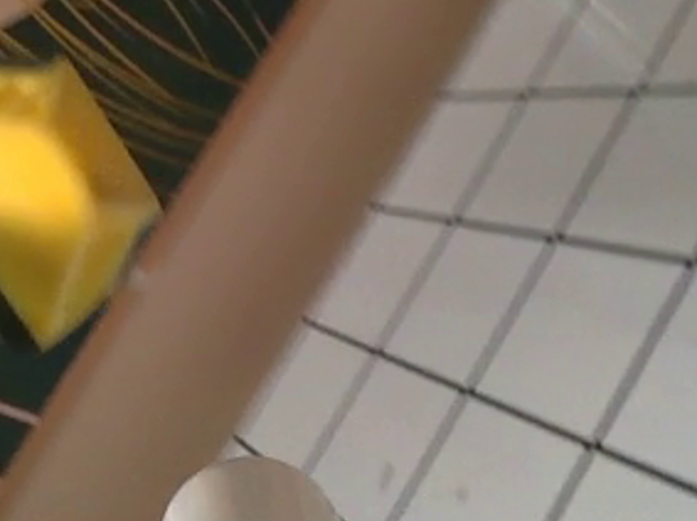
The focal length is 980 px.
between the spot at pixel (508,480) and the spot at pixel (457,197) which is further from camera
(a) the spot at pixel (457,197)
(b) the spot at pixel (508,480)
a
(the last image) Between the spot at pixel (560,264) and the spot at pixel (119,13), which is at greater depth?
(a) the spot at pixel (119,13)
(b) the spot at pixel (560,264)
a
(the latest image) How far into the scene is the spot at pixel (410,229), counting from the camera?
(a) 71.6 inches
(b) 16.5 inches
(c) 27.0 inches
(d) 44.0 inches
c
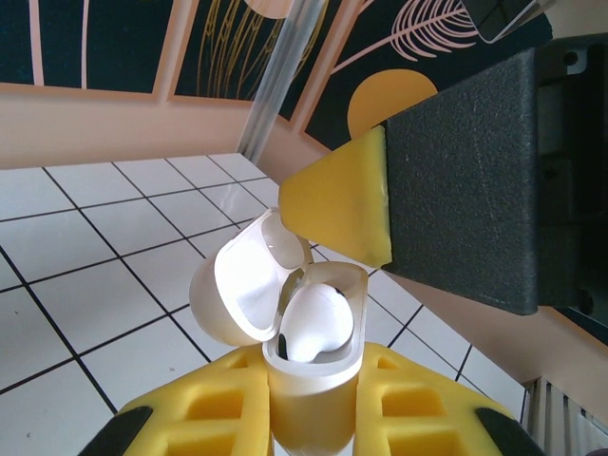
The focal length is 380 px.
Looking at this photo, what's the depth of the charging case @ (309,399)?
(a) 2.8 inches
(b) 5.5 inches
a
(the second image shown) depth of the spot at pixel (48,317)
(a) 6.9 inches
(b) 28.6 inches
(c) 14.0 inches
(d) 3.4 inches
c
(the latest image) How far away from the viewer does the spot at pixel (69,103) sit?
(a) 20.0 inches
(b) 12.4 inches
a
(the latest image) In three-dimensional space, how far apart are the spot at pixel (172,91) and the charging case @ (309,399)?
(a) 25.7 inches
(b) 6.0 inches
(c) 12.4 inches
a
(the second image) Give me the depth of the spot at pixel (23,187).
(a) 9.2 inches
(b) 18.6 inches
b
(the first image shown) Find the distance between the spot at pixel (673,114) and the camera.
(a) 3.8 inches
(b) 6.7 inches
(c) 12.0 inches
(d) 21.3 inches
d
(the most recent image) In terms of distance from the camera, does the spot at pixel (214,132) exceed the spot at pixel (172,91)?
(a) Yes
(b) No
a
